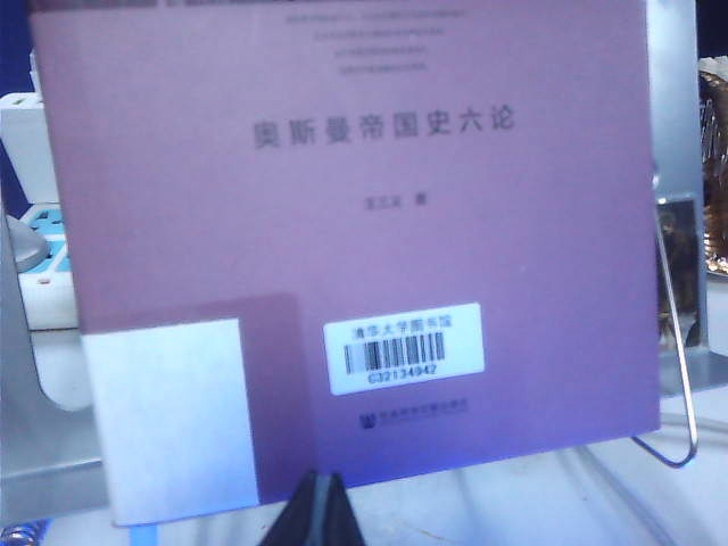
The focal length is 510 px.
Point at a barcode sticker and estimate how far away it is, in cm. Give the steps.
Location: (385, 352)
Edge pixels: (327, 359), (482, 337)
Size in the image = √((482 - 327)² + (359 - 337)²) = 157 px
True size ≈ 3.8 cm
Distance = focal length · true size / size in the image = 510 · 3.8 / 157 = 12.3 cm
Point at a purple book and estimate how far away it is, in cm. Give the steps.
Location: (360, 221)
Edge pixels: (73, 262), (652, 237)
Size in the image = √((652 - 73)² + (262 - 237)²) = 580 px
True size ≈ 13.8 cm
Distance = focal length · true size / size in the image = 510 · 13.8 / 580 = 12.1 cm
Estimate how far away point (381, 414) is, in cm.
12.4
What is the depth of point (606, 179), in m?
0.129
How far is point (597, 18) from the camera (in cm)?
12.6
